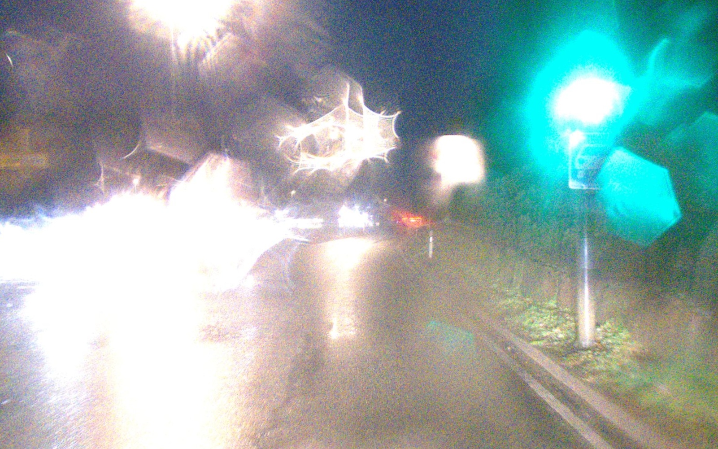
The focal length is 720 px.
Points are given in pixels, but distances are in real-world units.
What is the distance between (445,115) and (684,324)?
16349 mm

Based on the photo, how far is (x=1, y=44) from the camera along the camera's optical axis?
16568mm

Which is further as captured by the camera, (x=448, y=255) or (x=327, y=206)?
(x=327, y=206)

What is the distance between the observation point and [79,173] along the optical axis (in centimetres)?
1760

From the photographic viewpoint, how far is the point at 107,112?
57.8 ft

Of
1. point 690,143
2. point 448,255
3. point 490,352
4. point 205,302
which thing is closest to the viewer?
point 690,143

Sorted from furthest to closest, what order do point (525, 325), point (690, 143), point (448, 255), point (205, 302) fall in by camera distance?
point (448, 255)
point (205, 302)
point (525, 325)
point (690, 143)

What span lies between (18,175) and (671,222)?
14.8 meters

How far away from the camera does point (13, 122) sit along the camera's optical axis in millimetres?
16992

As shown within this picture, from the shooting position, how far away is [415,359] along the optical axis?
8.21 meters

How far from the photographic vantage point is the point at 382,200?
6890 cm

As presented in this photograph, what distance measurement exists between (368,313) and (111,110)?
921cm

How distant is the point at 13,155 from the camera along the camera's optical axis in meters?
17.1

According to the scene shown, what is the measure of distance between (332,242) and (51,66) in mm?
52407

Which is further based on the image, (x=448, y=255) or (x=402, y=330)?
(x=448, y=255)

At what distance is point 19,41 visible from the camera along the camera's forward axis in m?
17.0

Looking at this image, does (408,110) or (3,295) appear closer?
(3,295)

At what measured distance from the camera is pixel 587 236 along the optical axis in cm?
998

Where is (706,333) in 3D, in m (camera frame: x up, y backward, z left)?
(-0.93, -6.41, -3.11)

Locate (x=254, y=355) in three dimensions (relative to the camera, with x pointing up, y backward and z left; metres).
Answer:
(-1.42, -8.32, 1.19)

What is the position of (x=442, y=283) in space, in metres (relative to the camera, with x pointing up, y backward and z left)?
(-1.43, -18.38, -2.13)

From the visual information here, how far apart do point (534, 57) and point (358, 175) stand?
6108 cm

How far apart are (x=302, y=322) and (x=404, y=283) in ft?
24.5
